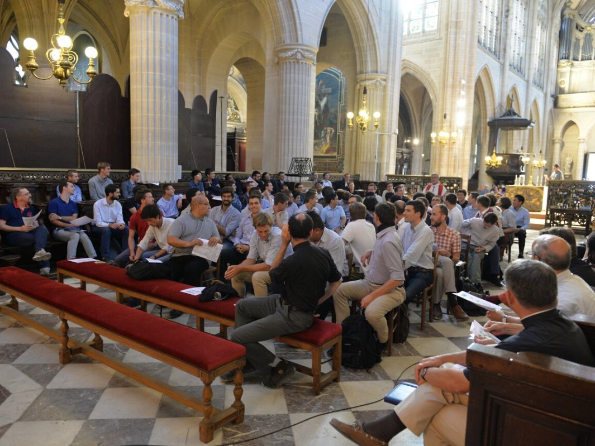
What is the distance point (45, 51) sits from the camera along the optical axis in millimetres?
11836

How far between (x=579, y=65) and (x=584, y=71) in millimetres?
628

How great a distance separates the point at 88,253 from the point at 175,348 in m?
4.43

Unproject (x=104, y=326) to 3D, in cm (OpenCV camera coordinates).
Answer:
(-138, 74, 304)

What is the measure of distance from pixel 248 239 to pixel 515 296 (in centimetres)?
394

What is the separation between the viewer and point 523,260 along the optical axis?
2061 mm

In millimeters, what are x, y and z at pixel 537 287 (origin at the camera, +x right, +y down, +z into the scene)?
(1071, 289, 1929)

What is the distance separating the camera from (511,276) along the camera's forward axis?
2020mm

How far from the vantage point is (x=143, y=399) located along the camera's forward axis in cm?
296

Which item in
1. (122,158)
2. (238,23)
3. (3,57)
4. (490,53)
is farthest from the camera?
(490,53)

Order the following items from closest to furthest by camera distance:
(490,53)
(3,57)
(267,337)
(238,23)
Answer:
(267,337) < (3,57) < (238,23) < (490,53)

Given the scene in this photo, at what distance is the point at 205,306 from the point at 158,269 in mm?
975

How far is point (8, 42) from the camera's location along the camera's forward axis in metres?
15.1

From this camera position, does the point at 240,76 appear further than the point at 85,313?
Yes

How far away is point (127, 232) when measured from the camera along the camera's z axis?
270 inches

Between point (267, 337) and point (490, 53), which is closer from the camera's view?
point (267, 337)

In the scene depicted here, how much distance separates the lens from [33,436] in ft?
8.23

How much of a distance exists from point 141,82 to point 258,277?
5589mm

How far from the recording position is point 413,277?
4.47 meters

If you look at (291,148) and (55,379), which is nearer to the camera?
(55,379)

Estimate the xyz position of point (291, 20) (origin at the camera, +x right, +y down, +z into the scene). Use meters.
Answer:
(-0.15, -5.45, 11.50)

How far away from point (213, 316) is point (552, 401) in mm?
2523

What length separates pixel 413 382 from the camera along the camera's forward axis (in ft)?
11.2
